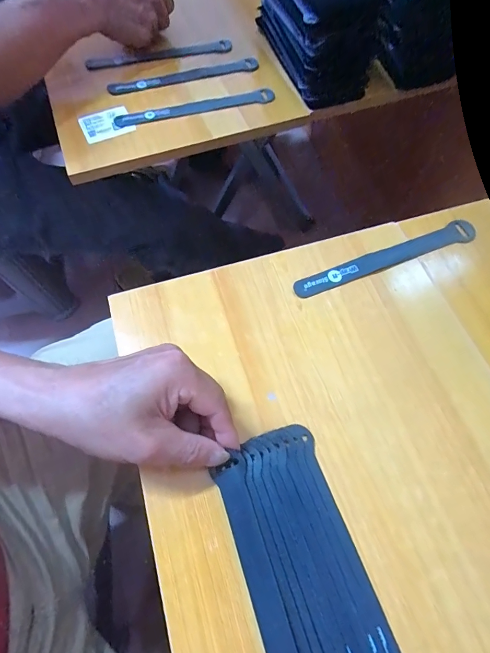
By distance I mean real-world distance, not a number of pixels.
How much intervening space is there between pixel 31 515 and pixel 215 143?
0.451 meters

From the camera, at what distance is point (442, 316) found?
333mm

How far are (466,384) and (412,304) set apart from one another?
83mm

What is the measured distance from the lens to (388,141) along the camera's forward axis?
52.6cm

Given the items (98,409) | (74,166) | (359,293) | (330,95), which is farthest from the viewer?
(330,95)

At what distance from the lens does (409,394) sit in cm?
31.1

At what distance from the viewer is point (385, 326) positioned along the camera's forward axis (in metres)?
0.333

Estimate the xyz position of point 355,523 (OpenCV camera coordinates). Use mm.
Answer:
(82, 147, 268)

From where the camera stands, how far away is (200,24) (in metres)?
0.613

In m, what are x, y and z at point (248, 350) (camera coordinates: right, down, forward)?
(0.003, 0.021, 0.318)

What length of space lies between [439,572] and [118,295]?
0.336 m

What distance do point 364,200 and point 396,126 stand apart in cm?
11.9

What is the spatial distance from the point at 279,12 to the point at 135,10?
7.39 inches

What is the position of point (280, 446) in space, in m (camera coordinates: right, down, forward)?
(0.027, 0.092, 0.274)

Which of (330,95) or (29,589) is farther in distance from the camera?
(330,95)

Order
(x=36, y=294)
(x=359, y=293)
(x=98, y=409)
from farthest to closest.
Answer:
(x=36, y=294), (x=359, y=293), (x=98, y=409)

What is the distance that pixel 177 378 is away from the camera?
0.227 metres

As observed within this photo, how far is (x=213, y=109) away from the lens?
0.462 metres

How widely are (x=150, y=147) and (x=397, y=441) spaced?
1.333ft

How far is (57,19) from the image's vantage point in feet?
1.402

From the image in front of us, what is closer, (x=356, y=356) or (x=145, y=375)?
(x=145, y=375)

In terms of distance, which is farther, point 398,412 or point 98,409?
point 398,412

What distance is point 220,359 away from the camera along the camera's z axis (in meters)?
0.316
